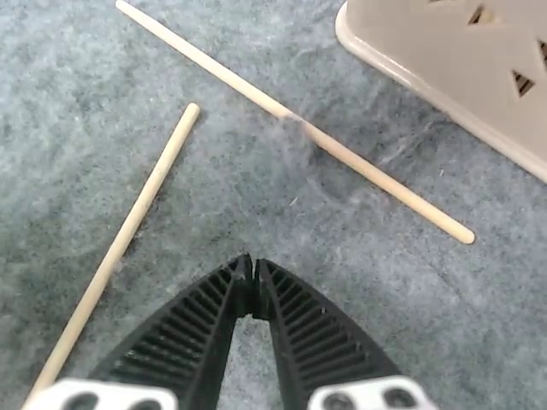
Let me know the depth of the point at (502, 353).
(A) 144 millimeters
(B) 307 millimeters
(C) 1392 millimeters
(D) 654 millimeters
(A) 144 millimeters
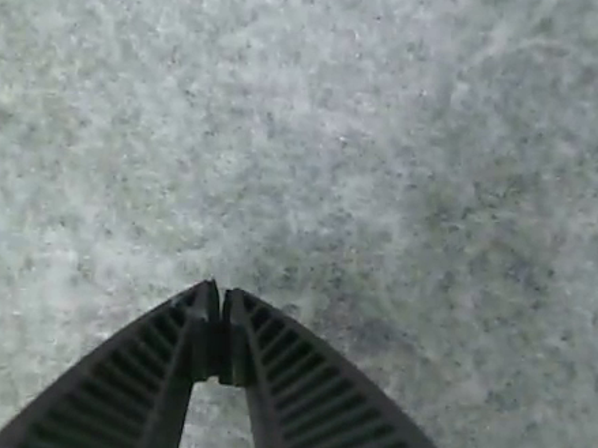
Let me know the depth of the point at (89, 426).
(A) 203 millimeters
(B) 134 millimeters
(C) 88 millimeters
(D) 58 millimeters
(C) 88 millimeters
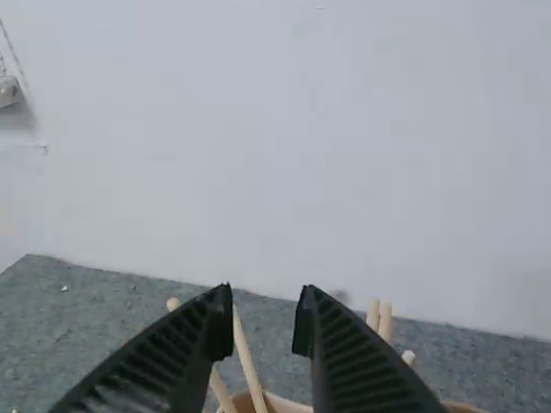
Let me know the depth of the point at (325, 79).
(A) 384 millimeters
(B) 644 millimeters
(A) 384 millimeters
